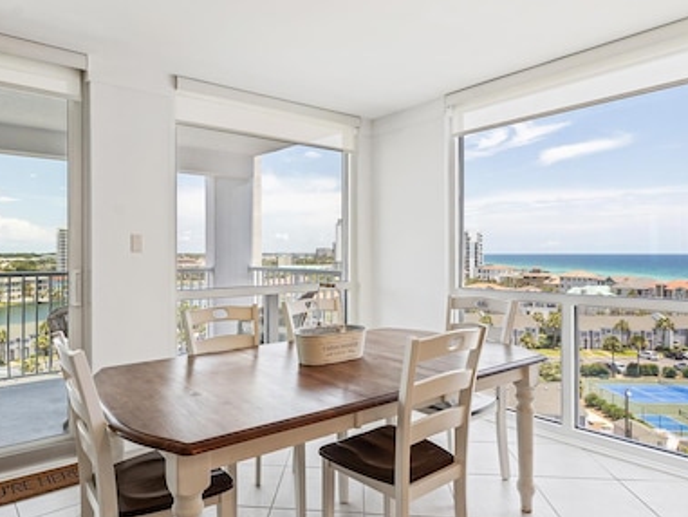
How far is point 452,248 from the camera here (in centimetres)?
392

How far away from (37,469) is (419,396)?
2412 millimetres

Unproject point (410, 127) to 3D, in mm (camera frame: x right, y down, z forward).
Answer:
(551, -1124, 4160)

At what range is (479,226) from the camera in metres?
3.87

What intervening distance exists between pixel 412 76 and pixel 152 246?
7.11 ft

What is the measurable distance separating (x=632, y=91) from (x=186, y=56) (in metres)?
2.70

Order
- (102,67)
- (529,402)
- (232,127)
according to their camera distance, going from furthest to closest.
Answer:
(232,127)
(102,67)
(529,402)

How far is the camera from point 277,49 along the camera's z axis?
291 centimetres

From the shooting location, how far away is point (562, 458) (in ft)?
9.92

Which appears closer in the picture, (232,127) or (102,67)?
(102,67)

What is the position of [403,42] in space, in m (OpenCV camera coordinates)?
(0.34, -1.28, 2.88)

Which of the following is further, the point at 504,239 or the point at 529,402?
the point at 504,239

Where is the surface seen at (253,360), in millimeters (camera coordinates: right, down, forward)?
(-421, 463, 2166)

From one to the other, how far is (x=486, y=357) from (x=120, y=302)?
2202 millimetres

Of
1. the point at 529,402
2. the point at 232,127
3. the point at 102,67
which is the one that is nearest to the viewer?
the point at 529,402

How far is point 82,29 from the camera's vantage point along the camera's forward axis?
253 cm

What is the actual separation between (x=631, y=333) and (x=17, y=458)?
3.75 m

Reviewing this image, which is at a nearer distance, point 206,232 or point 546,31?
point 546,31

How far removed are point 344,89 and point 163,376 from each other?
103 inches

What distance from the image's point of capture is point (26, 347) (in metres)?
2.98

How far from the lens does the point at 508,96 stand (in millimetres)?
3503

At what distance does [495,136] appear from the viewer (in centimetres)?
376

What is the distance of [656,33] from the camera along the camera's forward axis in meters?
2.76
